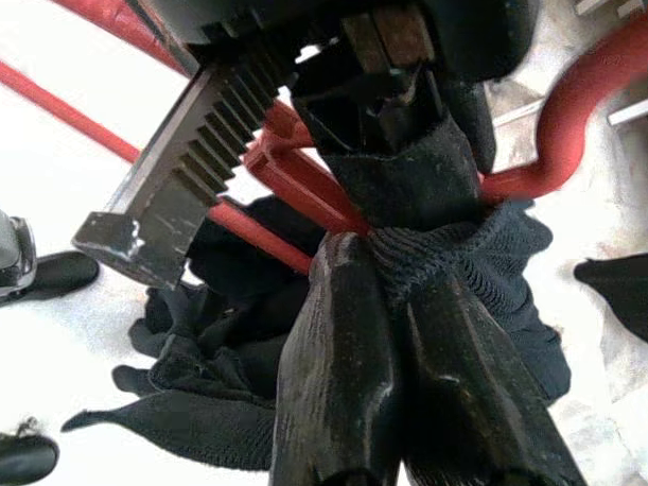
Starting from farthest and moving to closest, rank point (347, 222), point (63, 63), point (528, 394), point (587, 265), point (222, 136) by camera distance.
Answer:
point (587, 265) > point (63, 63) > point (347, 222) > point (222, 136) > point (528, 394)

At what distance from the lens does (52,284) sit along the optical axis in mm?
592

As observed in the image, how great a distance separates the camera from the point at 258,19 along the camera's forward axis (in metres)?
0.064

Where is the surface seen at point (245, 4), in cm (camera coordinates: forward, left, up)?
(6.3, 1.2, 3.5)

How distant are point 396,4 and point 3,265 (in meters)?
0.423

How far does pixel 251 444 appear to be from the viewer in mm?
100

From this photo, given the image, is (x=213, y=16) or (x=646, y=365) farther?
(x=646, y=365)

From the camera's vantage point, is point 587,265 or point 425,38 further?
point 587,265

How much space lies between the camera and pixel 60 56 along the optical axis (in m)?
0.681

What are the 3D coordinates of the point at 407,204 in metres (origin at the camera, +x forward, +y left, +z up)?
(0.085, -0.017, 0.008)

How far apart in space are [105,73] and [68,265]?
0.323 meters

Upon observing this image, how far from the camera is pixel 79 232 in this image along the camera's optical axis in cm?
7.0

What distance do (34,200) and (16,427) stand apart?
317 millimetres

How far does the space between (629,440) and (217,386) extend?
3.837ft

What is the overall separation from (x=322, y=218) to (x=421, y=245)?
0.158 ft

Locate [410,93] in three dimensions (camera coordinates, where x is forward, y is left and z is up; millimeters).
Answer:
(70, -14, 24)

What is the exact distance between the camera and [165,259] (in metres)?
0.071

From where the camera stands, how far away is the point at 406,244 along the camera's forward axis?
72 millimetres

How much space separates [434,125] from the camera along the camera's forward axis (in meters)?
0.076

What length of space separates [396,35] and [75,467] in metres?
0.776

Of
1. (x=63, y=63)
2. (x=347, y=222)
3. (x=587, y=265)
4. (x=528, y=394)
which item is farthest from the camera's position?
(x=587, y=265)

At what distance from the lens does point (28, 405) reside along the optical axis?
60.2cm
